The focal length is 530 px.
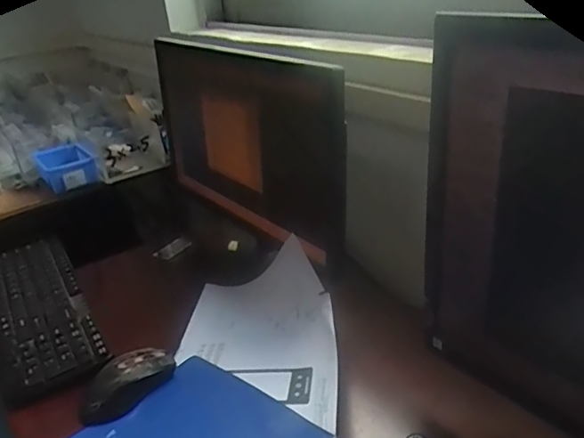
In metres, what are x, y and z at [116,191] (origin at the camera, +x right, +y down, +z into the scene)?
(-0.353, -0.055, 1.074)

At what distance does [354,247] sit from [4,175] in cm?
73.5

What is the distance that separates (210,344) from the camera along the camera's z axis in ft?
2.229

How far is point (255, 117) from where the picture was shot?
713 mm

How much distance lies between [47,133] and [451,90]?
3.720 feet

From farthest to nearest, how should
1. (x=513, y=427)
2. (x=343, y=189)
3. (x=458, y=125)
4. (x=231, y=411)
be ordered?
(x=343, y=189), (x=231, y=411), (x=513, y=427), (x=458, y=125)

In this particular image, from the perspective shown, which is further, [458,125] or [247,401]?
[247,401]

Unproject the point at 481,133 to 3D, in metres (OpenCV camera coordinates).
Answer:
(0.150, -0.068, 0.423)

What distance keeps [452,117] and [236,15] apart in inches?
33.59

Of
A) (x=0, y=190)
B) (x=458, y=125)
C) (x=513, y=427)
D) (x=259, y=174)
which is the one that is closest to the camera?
(x=458, y=125)

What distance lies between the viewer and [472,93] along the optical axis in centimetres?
41.1

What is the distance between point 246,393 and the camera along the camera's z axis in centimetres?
60.2

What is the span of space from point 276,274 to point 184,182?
1.000ft

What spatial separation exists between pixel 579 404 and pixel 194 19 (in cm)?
102.6

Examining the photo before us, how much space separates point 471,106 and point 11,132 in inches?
45.07

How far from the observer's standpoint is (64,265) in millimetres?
894

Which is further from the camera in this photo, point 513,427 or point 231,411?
point 231,411

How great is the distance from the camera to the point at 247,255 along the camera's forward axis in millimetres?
932

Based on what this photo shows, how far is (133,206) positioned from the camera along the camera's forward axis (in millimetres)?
1172

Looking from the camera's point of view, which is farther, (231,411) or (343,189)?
(343,189)

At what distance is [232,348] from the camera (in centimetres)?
67.1

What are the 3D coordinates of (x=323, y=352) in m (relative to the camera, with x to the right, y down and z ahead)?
(0.037, 0.155, 0.624)

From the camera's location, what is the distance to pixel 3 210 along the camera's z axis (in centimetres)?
99.7
